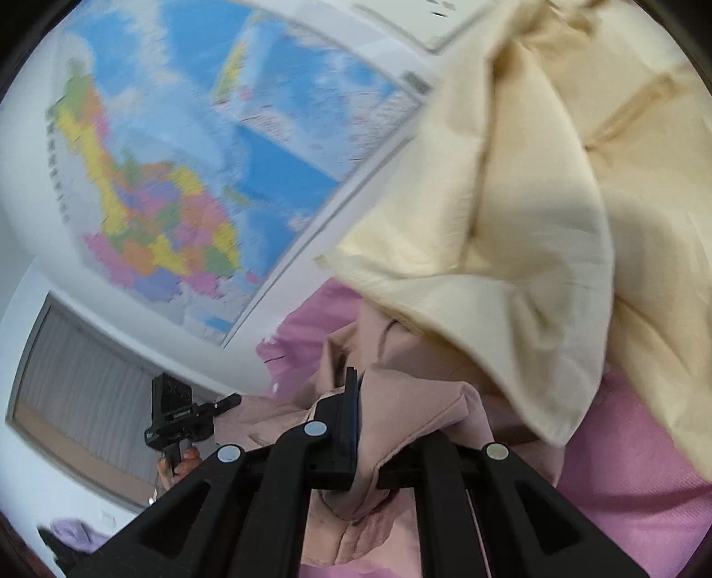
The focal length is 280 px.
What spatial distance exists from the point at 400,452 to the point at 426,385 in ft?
0.09

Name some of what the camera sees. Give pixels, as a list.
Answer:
- cream quilted blanket (513, 198)

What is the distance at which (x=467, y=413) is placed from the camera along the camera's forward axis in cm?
8.0

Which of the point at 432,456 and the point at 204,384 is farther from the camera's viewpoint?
the point at 204,384

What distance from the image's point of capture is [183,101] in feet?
0.75

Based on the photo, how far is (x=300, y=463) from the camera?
2.44 inches

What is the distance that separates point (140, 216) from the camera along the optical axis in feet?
1.26

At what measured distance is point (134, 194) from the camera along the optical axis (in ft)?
1.12

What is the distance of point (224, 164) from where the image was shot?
0.30m

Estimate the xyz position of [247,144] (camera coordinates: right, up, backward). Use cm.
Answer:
(-12.9, 17.4, -27.9)

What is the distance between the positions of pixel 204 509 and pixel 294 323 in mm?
516

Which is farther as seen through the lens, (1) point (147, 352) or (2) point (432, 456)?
(1) point (147, 352)

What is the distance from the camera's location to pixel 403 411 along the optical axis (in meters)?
0.08

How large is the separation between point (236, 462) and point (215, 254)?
45.6 centimetres

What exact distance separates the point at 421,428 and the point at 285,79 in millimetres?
310

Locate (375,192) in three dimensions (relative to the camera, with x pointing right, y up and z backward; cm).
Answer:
(2.2, 11.5, -31.5)

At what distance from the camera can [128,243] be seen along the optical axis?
1.487 ft

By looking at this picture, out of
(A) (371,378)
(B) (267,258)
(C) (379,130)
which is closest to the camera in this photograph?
(A) (371,378)
